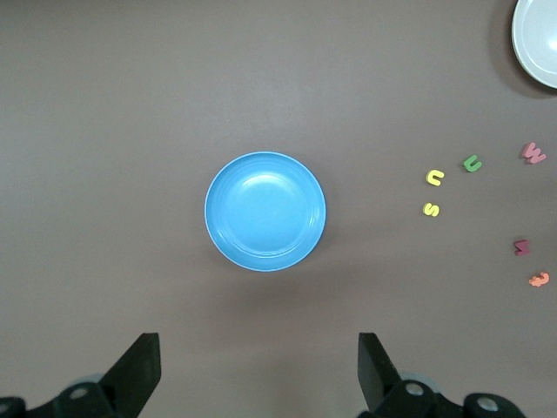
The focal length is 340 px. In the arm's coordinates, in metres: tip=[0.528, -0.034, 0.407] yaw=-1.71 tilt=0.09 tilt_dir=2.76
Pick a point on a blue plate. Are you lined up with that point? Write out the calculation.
Blue plate: pixel (265, 199)
Where the gripper would land: (280, 206)
Error right in the picture ≈ -0.025 m
Error up in the picture ≈ 0.012 m
Picture right, in the arm's axes = (cos(yaw), sin(yaw)) = (cos(-1.71), sin(-1.71)) = (-0.139, -0.990)
Picture up, in the arm's axes = (-sin(yaw), cos(yaw)) = (0.990, -0.139)
Move = error right × picture right + error up × picture up = -0.025 × (-0.139, -0.990) + 0.012 × (0.990, -0.139) = (0.015, 0.023) m
New position = tip + move = (0.528, -0.034) + (0.015, 0.023) = (0.543, -0.011) m
Distance to move = √(0.015² + 0.023²) = 0.027 m
Lined up (within 0.02 m)? 0.027 ≥ 0.02, so no
